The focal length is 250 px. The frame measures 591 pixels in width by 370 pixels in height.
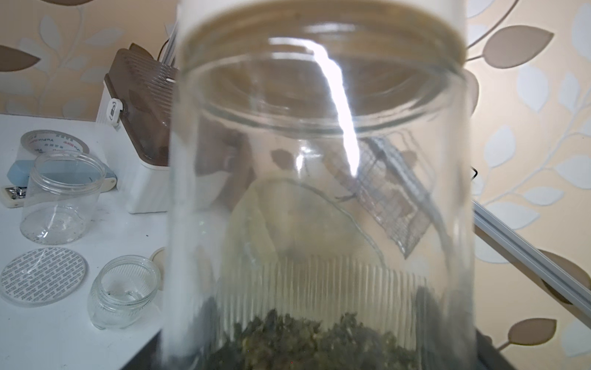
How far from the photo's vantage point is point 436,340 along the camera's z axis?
2.94 inches

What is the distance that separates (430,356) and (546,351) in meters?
0.588

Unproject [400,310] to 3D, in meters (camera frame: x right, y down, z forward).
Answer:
(0.042, 0.046, 0.099)

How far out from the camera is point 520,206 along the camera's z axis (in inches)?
16.89

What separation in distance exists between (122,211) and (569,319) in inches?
34.38

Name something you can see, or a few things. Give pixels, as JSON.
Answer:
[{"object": "tall clear glass jar", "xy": [318, 180]}]

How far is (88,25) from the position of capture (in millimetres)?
635

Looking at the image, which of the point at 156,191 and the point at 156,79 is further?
the point at 156,79

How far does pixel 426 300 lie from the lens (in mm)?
110

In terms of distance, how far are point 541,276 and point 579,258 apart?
6.7 cm

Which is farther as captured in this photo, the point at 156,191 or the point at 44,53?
the point at 44,53

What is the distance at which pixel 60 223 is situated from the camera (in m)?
0.440

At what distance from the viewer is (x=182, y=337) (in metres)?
0.077

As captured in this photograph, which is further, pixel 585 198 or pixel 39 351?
pixel 585 198

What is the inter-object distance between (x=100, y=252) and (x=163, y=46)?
24.26 inches

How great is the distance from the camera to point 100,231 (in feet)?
1.649

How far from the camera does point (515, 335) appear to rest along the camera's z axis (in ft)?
1.507

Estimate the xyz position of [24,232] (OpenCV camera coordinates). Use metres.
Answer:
(-0.428, 0.068, 0.429)
